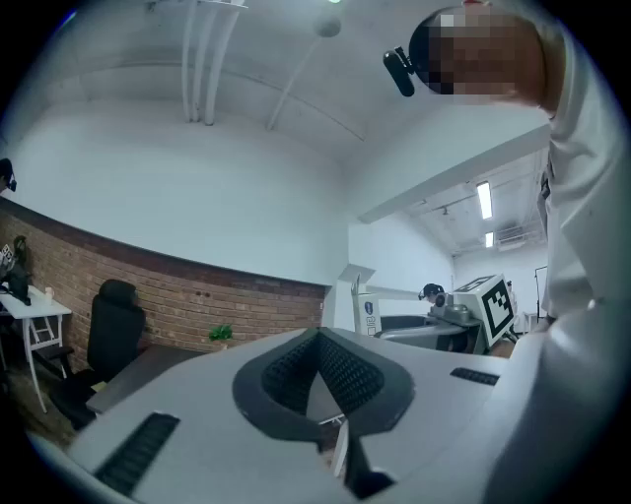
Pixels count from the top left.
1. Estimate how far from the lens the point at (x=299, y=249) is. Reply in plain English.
The z-distance from the camera to the point at (x=299, y=249) is 1.37 meters.
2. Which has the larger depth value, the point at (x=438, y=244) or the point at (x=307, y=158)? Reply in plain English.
Looking at the point at (x=438, y=244) and the point at (x=307, y=158), the one further back is the point at (x=438, y=244).
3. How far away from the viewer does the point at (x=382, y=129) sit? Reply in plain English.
The depth of the point at (x=382, y=129) is 1.42 meters.
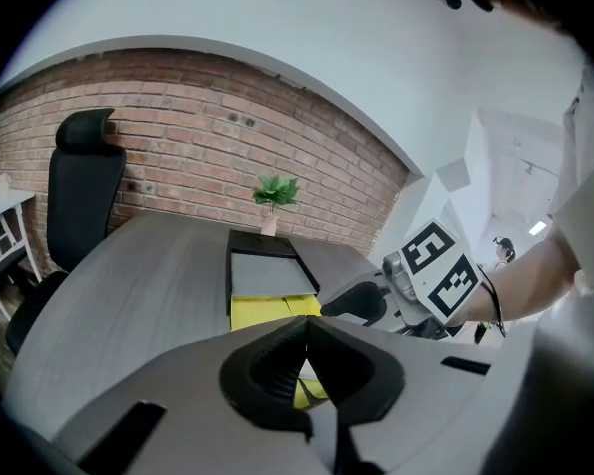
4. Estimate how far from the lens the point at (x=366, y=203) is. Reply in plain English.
The z-distance from the camera to the point at (x=366, y=203) is 0.93 meters.
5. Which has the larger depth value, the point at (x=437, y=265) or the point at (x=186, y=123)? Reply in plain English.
Looking at the point at (x=437, y=265) and the point at (x=186, y=123), the one further back is the point at (x=186, y=123).
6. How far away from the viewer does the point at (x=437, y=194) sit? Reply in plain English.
The depth of the point at (x=437, y=194) is 0.86 meters.
